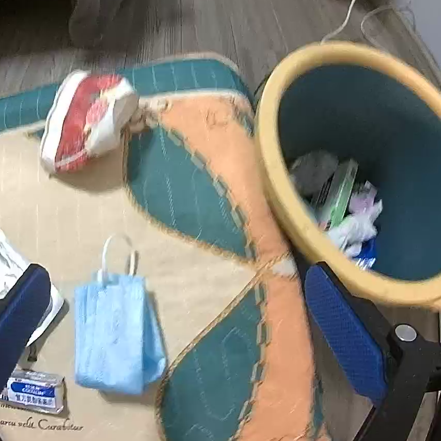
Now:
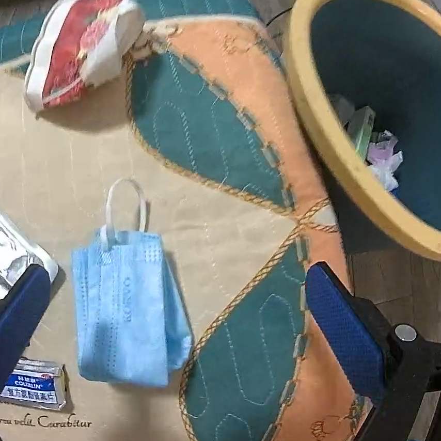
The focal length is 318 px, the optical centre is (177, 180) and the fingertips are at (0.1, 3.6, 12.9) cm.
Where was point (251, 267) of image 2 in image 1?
[216, 307]
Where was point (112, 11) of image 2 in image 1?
[112, 92]
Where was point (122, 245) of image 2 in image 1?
[114, 284]
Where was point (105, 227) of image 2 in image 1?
[101, 270]
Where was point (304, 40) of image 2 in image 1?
[272, 117]
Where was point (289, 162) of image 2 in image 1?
[254, 222]
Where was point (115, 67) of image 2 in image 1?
[113, 142]
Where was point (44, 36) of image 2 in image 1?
[56, 108]
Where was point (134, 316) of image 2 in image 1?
[120, 339]
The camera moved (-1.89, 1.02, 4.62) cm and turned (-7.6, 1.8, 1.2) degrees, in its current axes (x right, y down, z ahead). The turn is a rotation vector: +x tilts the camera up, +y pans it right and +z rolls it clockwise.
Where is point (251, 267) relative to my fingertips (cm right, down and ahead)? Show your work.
In image 1: (216, 307)
Lens distortion: small
Without the rotation = (216, 307) rotated by (7.6, -1.8, -1.2) degrees = (207, 259)
Shift in x = 207 - 251 = -44 px
Pixels from centre = 207 - 177 = 30 px
Depth = (focal length * move right - pixels from centre * move ahead) / shift = (318 * (-1.89) - 30 * 4.62) / (-44) = (-601.02 - 138.6) / (-44) = -739.62 / (-44) = 16.8 cm
Right of the camera ~ 4.1 cm
Down from the camera ~ 4.8 cm
Offset = (right, down, depth) - fingertips = (4.1, 4.8, 16.8) - (0.1, 3.6, 12.9) = (4.0, 1.2, 3.9) cm
Between the fingers? no
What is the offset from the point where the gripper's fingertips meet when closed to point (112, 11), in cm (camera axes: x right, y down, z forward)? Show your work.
In image 1: (112, 92)
Lens distortion: too large to triangulate
Estimated depth ~ 18.6 cm
Right of the camera ~ -4.3 cm
Down from the camera ~ -11.2 cm
Offset = (right, down, depth) - fingertips = (-4.3, -11.2, 18.6) - (0.1, 3.6, 12.9) = (-4.4, -14.8, 5.7) cm
Between the fingers? no
